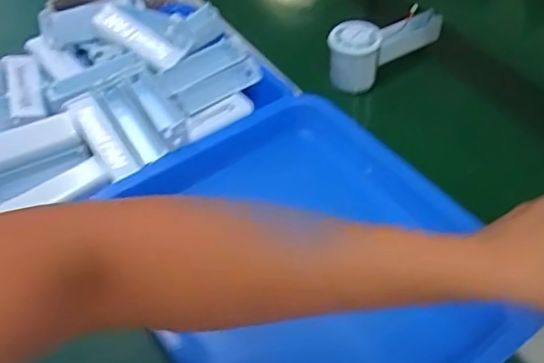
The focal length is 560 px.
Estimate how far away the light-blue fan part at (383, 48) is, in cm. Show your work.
Edges: (328, 56), (441, 31)
Real size ≈ 13.3 cm
Apparent size = √((441 − 328)² + (56 − 31)²) = 116 px
Depth = focal length × real size / apparent size = 560 × 13.3 / 116 = 64.2 cm
